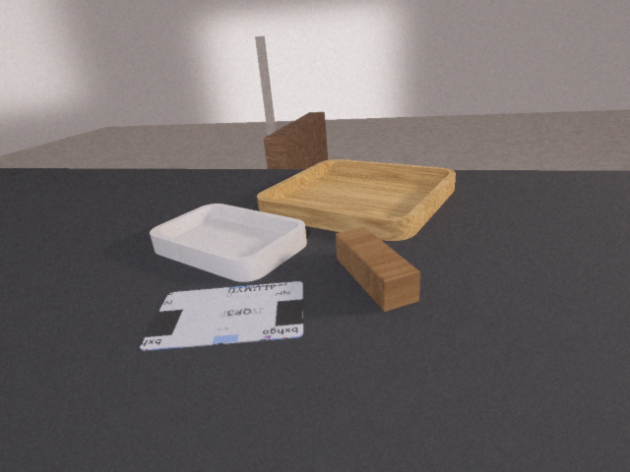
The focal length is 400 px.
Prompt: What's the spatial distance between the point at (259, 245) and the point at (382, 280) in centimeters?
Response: 12.0

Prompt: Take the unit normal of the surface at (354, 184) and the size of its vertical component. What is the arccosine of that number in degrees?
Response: 0

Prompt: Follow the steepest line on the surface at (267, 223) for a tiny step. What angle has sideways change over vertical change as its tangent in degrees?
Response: 0

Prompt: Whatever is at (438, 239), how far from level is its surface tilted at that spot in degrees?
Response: 0

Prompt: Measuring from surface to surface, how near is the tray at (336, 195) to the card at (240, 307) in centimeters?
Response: 7.6

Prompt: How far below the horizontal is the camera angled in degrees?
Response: 25

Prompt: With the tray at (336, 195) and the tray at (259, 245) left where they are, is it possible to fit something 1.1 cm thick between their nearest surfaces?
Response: yes

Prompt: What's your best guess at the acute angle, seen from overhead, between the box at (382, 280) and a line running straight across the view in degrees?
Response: 70

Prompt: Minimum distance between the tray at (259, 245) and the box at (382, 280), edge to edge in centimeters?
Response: 3.2

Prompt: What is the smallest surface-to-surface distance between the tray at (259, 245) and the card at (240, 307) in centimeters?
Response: 0.6

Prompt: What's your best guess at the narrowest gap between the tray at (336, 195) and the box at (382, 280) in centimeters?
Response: 2.3

